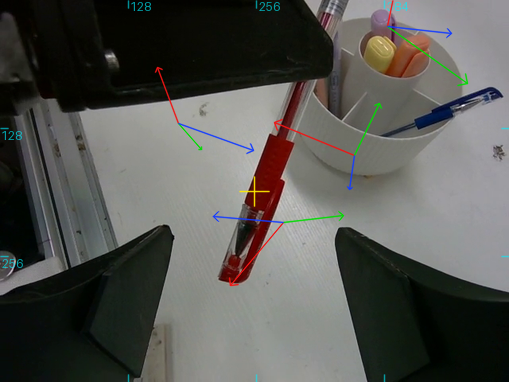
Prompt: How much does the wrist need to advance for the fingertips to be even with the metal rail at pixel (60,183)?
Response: 14.8 centimeters.

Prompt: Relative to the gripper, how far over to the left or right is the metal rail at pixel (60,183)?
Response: 21.4 centimeters left.

